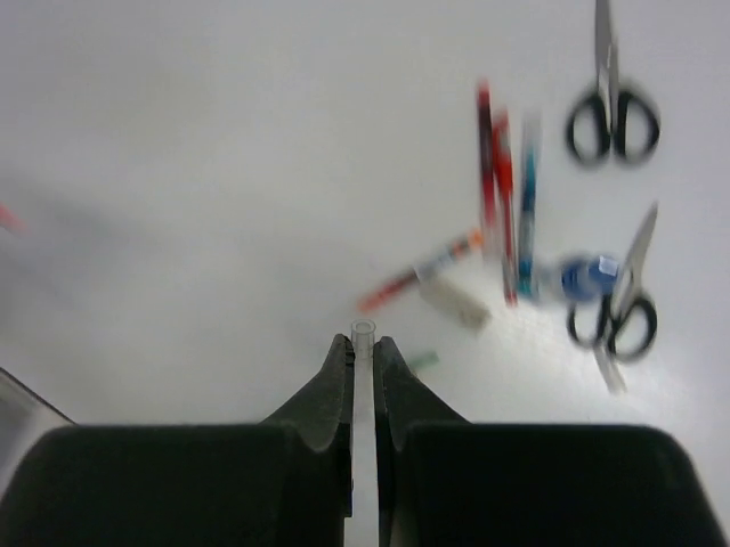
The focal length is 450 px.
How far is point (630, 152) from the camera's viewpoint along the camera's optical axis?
334 millimetres

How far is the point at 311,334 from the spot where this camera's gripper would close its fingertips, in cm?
23.0

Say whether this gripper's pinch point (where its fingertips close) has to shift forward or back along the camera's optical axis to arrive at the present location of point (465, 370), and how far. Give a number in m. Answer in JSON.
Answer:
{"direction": "forward", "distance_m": 0.197}

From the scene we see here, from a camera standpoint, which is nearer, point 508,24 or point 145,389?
point 508,24

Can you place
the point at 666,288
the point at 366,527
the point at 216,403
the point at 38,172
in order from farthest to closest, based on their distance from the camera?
the point at 38,172, the point at 216,403, the point at 366,527, the point at 666,288

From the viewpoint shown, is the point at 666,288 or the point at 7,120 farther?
the point at 7,120

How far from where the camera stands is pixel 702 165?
32.4 cm

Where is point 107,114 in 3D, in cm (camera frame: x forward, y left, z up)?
(43.4, 25.7, 15.9)

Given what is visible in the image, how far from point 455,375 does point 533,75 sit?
245 millimetres

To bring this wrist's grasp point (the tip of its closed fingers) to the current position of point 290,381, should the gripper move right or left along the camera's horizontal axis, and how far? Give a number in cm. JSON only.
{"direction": "left", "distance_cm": 6.5}

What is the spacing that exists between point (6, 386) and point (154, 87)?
32.2 cm

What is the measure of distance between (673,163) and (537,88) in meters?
0.115

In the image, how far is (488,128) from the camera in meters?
0.355

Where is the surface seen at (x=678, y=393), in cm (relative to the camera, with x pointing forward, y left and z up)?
(31.4, -21.8, -8.3)

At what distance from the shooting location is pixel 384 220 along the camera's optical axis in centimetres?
36.9

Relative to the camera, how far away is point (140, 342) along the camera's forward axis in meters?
0.405

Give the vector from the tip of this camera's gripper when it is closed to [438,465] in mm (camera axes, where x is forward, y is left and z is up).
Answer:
(-115, -7, 9)

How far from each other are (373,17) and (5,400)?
490mm

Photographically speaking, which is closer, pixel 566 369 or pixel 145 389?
pixel 566 369

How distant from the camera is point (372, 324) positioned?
362 mm

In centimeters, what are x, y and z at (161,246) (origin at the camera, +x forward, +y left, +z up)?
(40.9, 19.2, 2.7)

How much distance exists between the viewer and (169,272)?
40.5 cm

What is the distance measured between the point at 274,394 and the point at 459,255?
190mm

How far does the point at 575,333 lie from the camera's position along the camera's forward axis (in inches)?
12.99

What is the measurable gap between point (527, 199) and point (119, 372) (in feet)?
1.262

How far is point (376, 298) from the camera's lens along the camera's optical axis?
36.3cm

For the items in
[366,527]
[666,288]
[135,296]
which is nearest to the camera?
[666,288]
